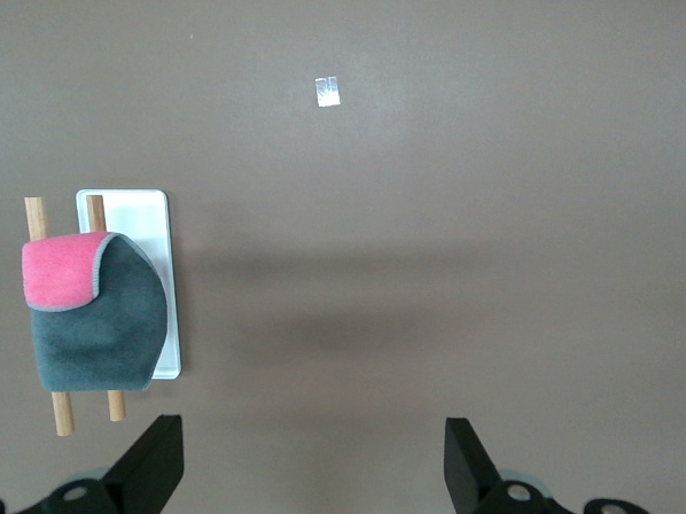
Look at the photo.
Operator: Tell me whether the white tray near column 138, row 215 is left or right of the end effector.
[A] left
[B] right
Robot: A
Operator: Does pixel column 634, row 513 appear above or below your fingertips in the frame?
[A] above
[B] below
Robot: B
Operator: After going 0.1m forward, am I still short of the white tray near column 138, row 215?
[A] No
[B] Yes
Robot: B
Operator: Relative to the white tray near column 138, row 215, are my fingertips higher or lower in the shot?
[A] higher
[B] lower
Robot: B
